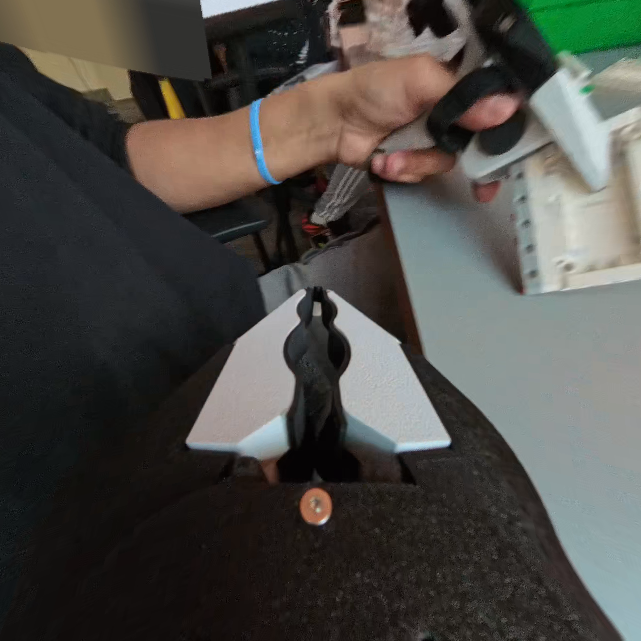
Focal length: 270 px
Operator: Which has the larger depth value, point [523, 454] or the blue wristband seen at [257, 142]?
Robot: the blue wristband seen at [257, 142]
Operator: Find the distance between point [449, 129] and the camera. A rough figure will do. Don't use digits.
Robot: eighteen centimetres
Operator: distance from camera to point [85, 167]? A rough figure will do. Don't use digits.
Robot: twenty centimetres
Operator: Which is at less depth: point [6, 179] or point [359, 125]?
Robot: point [6, 179]
